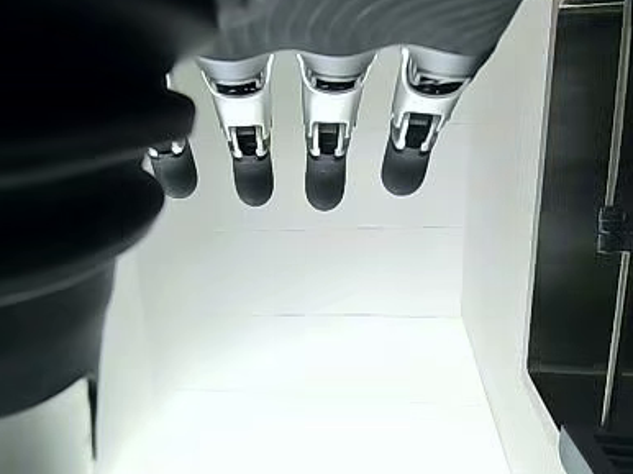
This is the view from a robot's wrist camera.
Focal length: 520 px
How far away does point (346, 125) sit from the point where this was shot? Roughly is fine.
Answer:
I'd estimate 7 inches.
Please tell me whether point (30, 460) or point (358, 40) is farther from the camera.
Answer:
Point (358, 40) is the more distant one.
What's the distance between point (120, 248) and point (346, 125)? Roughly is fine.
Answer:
Around 4 inches.
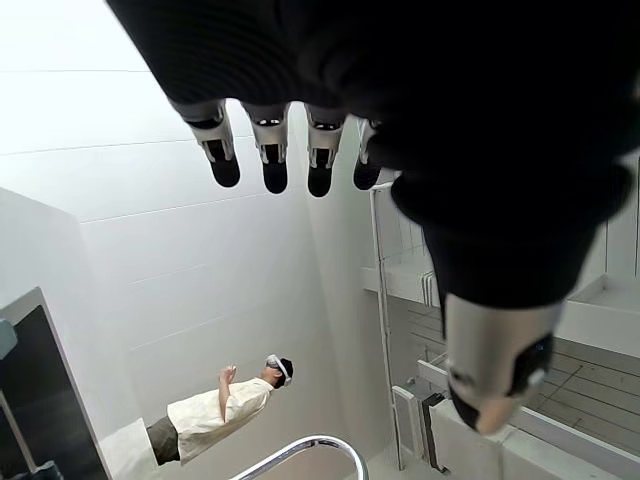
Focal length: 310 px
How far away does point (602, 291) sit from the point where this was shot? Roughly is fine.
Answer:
I'd estimate 64 inches.
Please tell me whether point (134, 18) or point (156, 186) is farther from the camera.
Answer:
Point (156, 186) is the more distant one.
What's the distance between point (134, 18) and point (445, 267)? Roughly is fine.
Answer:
Around 3 inches.
